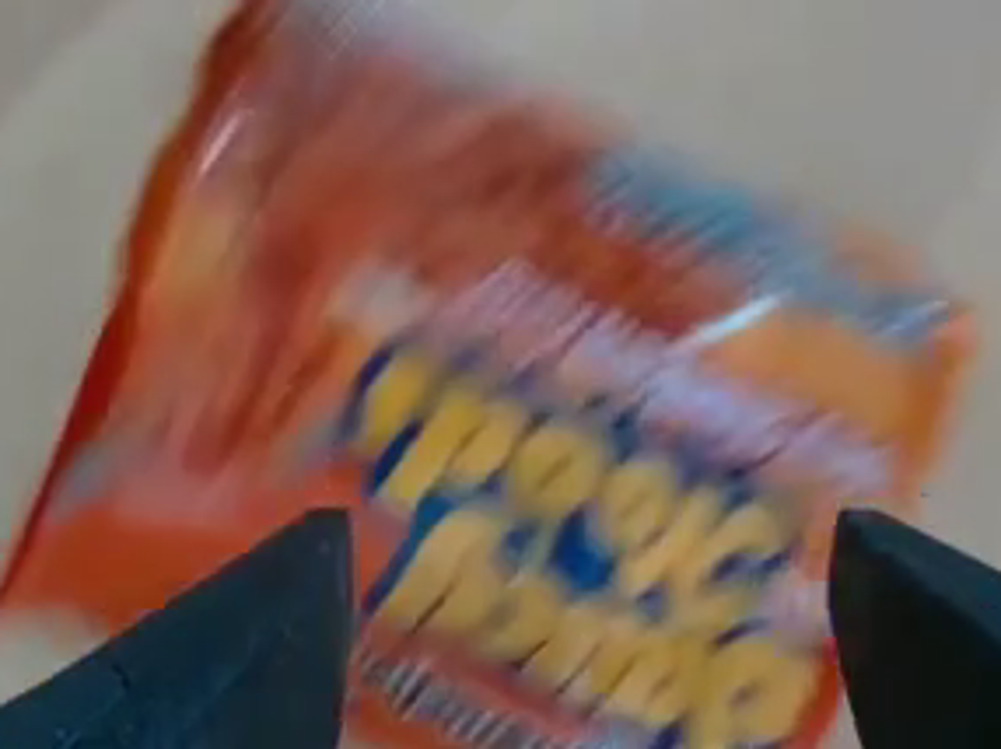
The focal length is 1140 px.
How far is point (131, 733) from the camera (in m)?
0.06
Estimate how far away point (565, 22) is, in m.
0.21
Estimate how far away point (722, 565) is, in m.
0.18
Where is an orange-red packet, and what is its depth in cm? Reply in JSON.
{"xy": [491, 554], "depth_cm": 17.8}
